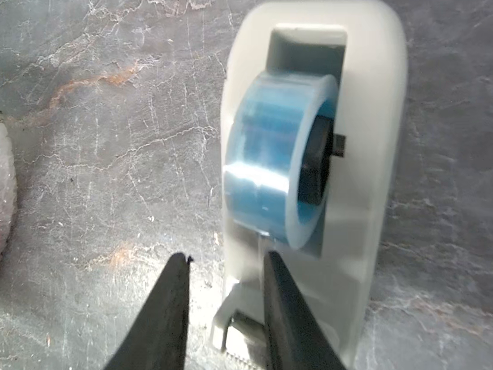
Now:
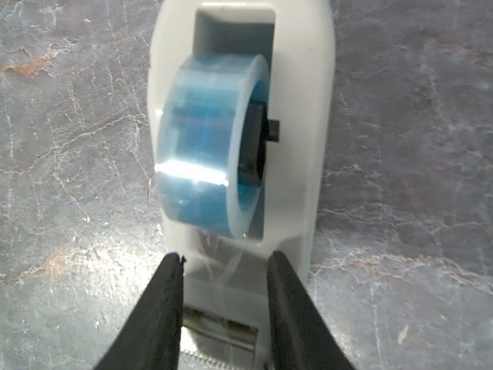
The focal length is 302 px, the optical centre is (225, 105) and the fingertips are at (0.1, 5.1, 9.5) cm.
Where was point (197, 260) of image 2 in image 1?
[251, 269]
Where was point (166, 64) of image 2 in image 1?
[240, 77]
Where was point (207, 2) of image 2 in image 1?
[282, 23]
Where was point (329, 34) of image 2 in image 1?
[402, 56]
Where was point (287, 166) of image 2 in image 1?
[351, 181]
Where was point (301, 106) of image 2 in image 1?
[368, 123]
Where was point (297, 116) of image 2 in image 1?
[364, 133]
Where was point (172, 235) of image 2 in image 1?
[229, 240]
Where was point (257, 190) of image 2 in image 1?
[318, 207]
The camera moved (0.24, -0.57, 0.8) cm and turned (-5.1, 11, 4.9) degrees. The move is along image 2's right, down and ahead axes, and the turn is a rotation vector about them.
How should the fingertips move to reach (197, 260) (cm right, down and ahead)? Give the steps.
In image 1: (251, 269)
Lens distortion: small
Without the rotation = (251, 269) rotated by (5.1, -11, -4.9) degrees = (205, 235)
Parallax in y = 235 - 260 = -25 px
Pixels from centre = 235 - 105 = 130 px
Depth = (focal length * move down - pixels from centre * move ahead) / parallax = (302 * (-0.57) - 130 * 0.8) / (-25) = (-172.14 - 104) / (-25) = -276.14 / (-25) = 11.0 cm
Right of the camera ≈ -1.0 cm
Down from the camera ≈ 5.3 cm
Offset = (right, down, depth) - fingertips = (-1.0, 5.3, 11.0) - (0.1, 5.1, 9.5) = (-1.1, 0.2, 1.5) cm
If I closed now, would that point be between the fingertips? maybe
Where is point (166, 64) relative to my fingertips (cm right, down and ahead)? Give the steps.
In image 1: (240, 77)
Lens distortion: small
Without the rotation = (240, 77) rotated by (5.1, -11, -4.9) degrees = (178, 50)
Parallax in y = 50 - 64 = -14 px
Pixels from centre = 50 - 105 = -55 px
Depth = (focal length * move down - pixels from centre * move ahead) / parallax = (302 * (-0.57) - (-55) * 0.8) / (-14) = (-172.14 - (-44)) / (-14) = -128.14 / (-14) = 9.2 cm
Right of the camera = (x - centre x) * depth / focal length = (166 - 225) * 9.2 / 302 = -1.8 cm
Down from the camera = (y - centre y) * depth / focal length = (64 - 105) * 9.2 / 302 = -1.2 cm
Offset = (right, down, depth) - fingertips = (-1.8, -1.2, 9.2) - (0.1, 5.1, 9.5) = (-1.9, -6.3, -0.3) cm
If I closed now, would that point be between the fingertips? no
